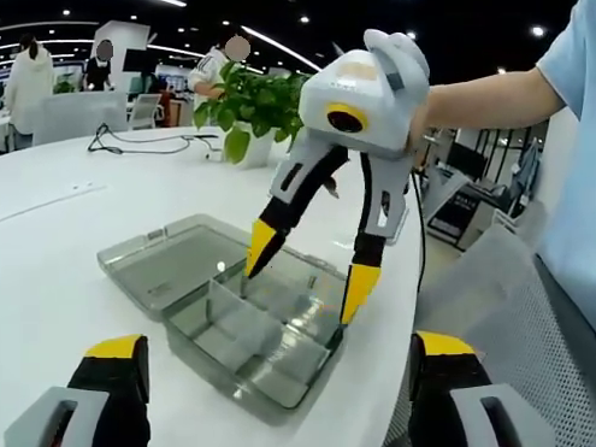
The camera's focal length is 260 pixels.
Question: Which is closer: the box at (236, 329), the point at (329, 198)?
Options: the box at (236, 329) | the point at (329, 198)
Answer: the box at (236, 329)

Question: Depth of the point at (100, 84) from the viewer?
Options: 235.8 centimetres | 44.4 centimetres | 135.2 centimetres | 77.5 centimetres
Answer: 235.8 centimetres

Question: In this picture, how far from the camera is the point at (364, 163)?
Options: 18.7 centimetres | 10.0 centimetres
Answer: 18.7 centimetres

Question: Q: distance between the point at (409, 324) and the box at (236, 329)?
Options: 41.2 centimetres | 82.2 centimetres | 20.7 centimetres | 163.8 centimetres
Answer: 20.7 centimetres

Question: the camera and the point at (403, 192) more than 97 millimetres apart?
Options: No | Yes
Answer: Yes

